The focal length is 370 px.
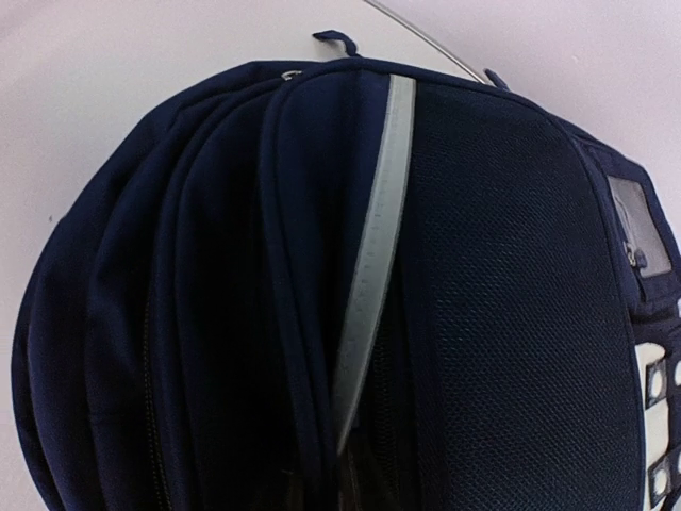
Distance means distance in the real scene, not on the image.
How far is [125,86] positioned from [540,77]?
0.431 m

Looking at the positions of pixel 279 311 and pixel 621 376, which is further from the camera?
pixel 621 376

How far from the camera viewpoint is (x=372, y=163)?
0.104 m

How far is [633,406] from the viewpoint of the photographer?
0.112 m

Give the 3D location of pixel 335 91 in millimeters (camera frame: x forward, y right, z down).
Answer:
(110, 1, -53)

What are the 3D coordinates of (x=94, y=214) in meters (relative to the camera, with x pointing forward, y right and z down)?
(0.096, -0.073, -0.013)

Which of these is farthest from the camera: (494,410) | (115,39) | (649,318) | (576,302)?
(115,39)

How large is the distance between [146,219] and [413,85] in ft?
0.336

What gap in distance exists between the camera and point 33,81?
0.641 ft

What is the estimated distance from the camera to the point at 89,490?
0.242 ft

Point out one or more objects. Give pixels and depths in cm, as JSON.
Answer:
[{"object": "bag", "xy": [499, 266], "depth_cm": 11.7}]

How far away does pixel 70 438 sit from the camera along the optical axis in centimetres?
7.6

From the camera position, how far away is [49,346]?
82 mm

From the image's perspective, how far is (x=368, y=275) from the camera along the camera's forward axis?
95 mm

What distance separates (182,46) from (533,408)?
0.326 meters

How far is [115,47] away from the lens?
228mm

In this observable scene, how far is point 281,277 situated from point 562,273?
4.40 inches

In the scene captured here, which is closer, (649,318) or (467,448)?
(467,448)
